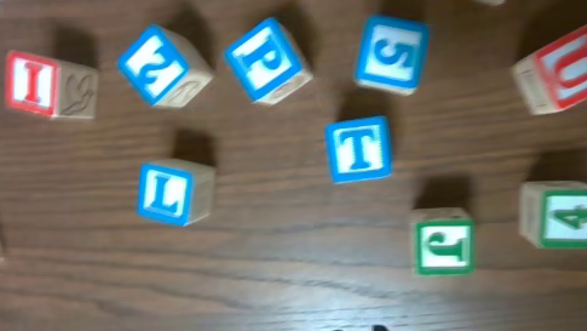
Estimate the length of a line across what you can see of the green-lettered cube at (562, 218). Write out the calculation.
Real size ~ 3.3 cm
Endpoints: (562, 182), (562, 247)
Size in the image = 247 - 182 = 65 px
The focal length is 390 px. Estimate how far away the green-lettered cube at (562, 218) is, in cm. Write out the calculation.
Distance from the camera = focal length * real size / size in the image = 390 * 3.3 / 65 = 19.8 cm
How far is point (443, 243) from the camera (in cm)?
20.3
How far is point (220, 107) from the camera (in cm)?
23.1
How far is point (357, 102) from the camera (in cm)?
22.3
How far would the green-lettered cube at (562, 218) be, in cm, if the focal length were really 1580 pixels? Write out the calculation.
Distance from the camera = focal length * real size / size in the image = 1580 * 3.3 / 65 = 80.2 cm
